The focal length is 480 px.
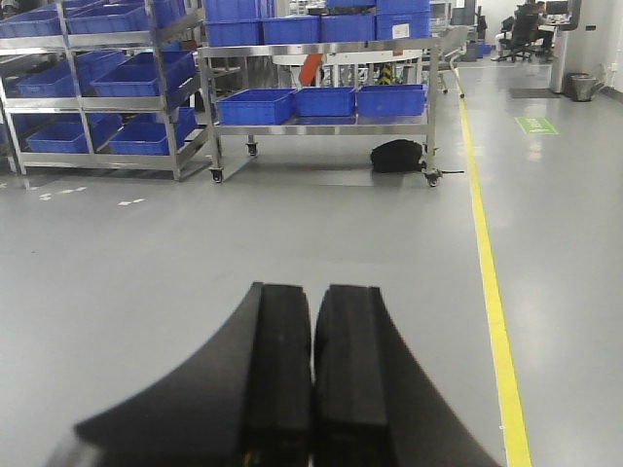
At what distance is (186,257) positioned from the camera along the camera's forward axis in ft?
7.570

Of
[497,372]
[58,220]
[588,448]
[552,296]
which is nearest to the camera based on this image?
[588,448]

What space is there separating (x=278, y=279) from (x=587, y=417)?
3.780ft

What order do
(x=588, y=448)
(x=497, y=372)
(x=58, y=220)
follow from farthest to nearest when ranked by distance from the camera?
(x=58, y=220) > (x=497, y=372) > (x=588, y=448)

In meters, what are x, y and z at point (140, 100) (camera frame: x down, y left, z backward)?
(-0.732, 1.046, -3.182)

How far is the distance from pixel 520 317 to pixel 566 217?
3.240 feet

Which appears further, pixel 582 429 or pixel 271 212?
pixel 271 212

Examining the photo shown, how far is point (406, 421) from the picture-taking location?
0.233ft

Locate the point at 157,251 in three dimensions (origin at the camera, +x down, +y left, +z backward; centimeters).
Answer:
(19.1, 70.1, -237.2)

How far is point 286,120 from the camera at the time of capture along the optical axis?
121.88 inches

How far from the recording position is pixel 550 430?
1.271 m

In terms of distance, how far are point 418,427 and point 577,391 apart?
1.609m

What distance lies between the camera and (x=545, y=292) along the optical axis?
1.875 meters

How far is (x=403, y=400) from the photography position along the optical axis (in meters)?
0.076

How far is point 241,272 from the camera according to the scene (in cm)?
213.5

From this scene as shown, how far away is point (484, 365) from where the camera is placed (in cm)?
150.7

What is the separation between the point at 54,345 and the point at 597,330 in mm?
1855

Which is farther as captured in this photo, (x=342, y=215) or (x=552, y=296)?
(x=342, y=215)

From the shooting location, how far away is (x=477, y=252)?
2.173 metres

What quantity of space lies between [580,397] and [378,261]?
0.947m

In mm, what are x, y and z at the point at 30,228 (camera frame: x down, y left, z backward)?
(88, 1508, -2730)

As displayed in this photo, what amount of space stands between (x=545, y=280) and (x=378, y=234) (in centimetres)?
75.8

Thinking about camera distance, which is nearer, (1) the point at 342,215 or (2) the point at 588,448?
(2) the point at 588,448
